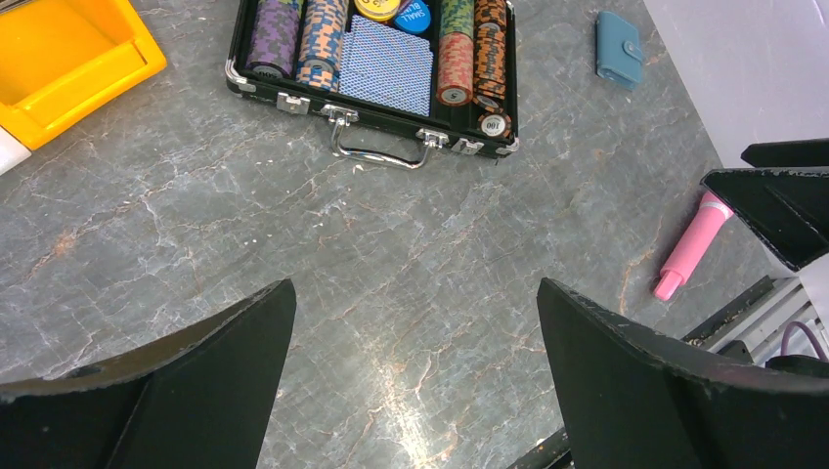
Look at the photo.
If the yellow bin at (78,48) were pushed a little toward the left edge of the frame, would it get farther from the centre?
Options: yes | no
yes
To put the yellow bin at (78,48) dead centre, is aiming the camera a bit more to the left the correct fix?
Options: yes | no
yes
